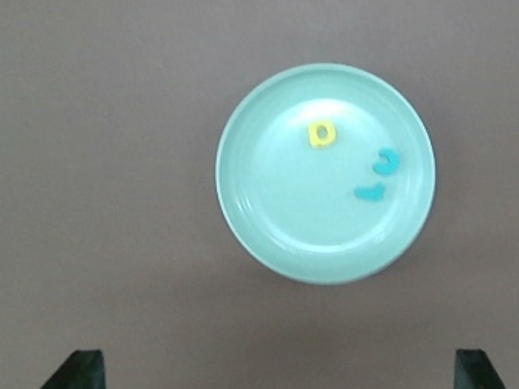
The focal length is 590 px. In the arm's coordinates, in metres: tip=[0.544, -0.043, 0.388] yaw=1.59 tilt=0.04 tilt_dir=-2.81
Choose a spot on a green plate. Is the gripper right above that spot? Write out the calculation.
Green plate: at (325, 167)
Where the gripper would land: (313, 183)
Error right in the picture ≈ 0.011 m
Error up in the picture ≈ 0.015 m
Picture right, in the arm's axes = (cos(yaw), sin(yaw)) = (cos(1.59), sin(1.59)) = (-0.019, 1.000)
Picture up, in the arm's axes = (-sin(yaw), cos(yaw)) = (-1.000, -0.019)
Move = error right · picture right + error up · picture up = 0.011 · (-0.019, 1.000) + 0.015 · (-1.000, -0.019) = (-0.015, 0.011) m
New position = tip + move = (0.544, -0.043) + (-0.015, 0.011) = (0.529, -0.032) m
Length of the move = √((-0.015)² + 0.011²) = 0.019 m
Lined up (within 0.02 m)? 0.019 < 0.02, so yes
